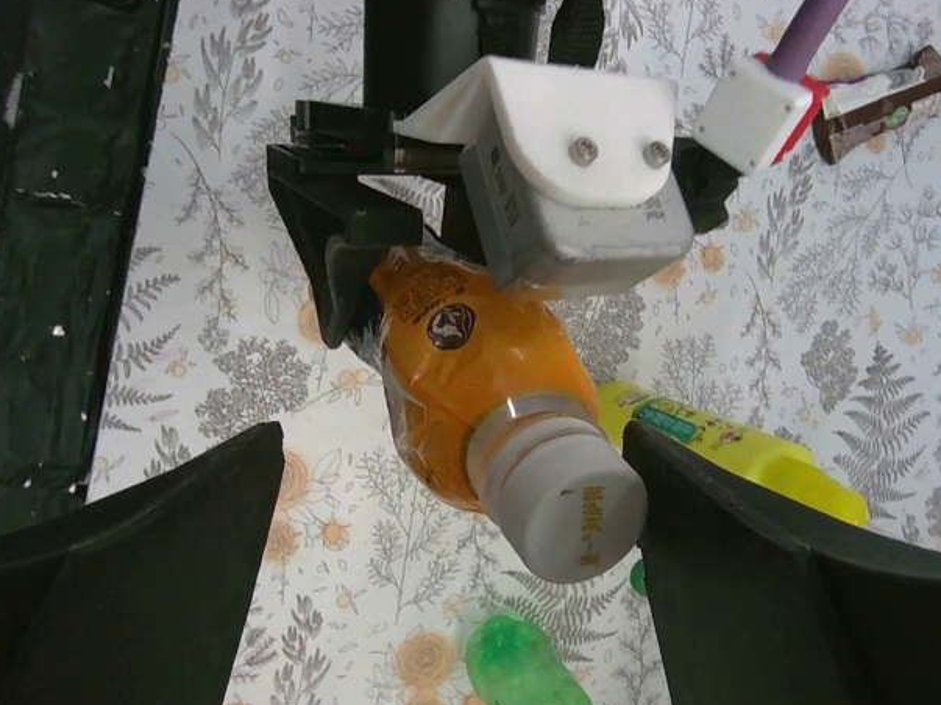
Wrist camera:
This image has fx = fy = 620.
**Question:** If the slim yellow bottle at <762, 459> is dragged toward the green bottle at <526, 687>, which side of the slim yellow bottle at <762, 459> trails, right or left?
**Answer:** right

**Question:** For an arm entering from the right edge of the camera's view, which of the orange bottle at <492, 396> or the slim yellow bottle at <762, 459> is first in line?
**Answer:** the slim yellow bottle

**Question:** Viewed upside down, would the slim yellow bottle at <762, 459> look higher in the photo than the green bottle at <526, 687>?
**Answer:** no

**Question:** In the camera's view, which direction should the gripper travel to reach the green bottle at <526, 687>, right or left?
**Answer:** right

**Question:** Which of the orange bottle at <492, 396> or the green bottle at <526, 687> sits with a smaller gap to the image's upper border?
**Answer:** the orange bottle

